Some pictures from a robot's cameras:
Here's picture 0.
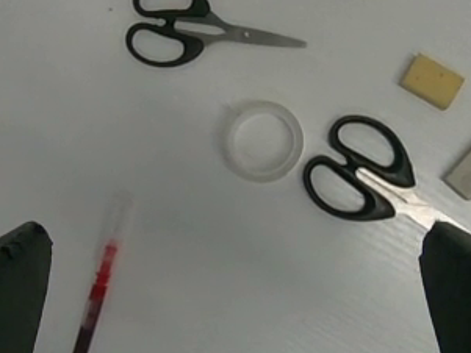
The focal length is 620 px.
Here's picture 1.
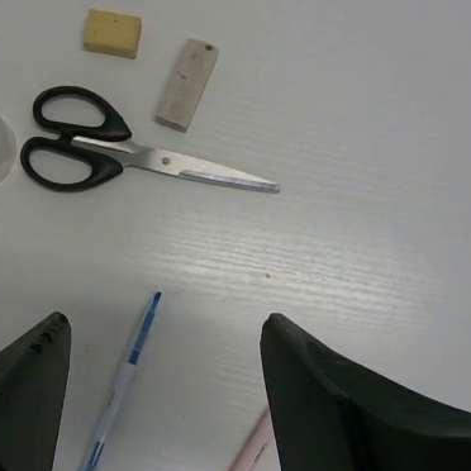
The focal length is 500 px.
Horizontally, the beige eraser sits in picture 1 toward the left.
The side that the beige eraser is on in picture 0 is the right.
